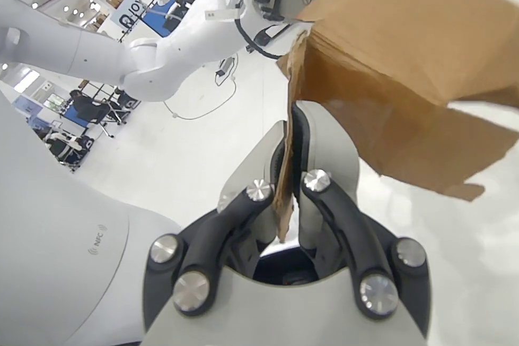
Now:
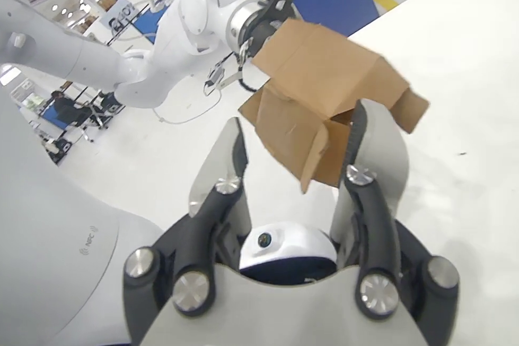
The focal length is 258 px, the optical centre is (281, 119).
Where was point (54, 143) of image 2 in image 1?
[77, 141]
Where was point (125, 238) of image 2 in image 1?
[136, 234]
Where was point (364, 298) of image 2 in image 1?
on the gripper
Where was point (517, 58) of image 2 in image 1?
out of view
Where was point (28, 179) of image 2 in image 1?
[29, 180]
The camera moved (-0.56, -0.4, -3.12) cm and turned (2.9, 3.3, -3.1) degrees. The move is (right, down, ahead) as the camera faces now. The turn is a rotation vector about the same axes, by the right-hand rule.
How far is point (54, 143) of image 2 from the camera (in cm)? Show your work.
Same point in image 1: (77, 141)
Lens distortion: too large to triangulate
Estimated depth ≈ 478.7 cm
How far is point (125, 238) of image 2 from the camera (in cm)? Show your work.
Same point in image 1: (136, 234)
Lens distortion: too large to triangulate
Estimated depth ≈ 37.0 cm
